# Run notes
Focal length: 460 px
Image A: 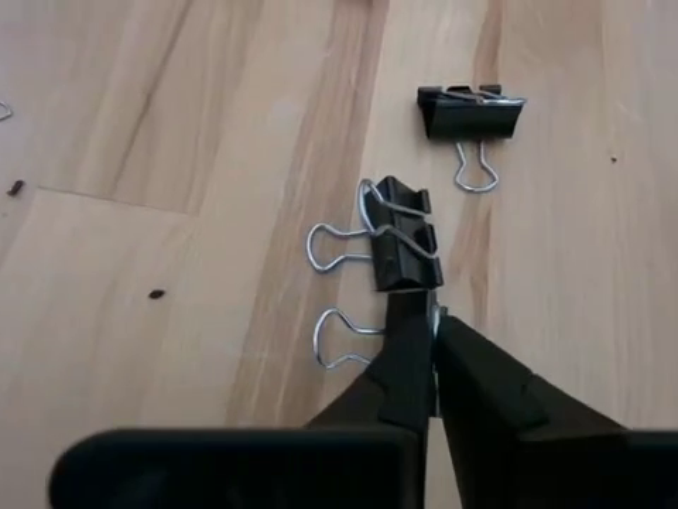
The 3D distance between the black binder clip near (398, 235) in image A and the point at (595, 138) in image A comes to 97 millimetres.
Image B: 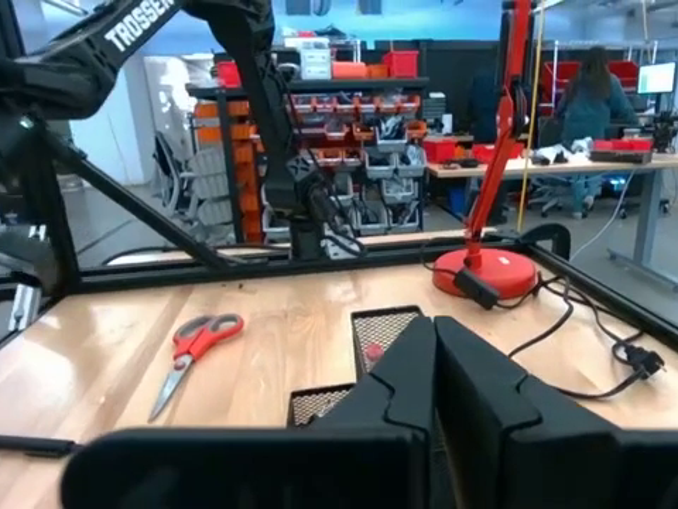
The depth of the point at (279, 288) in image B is 697 millimetres.
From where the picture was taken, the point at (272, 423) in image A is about 129 millimetres away.
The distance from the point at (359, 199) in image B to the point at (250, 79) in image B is 1818 millimetres.
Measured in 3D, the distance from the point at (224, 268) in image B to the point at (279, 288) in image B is 106 millimetres.
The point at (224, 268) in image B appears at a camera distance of 744 millimetres.
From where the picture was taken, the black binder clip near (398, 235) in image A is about 141 millimetres away.
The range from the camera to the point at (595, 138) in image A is 171 millimetres.
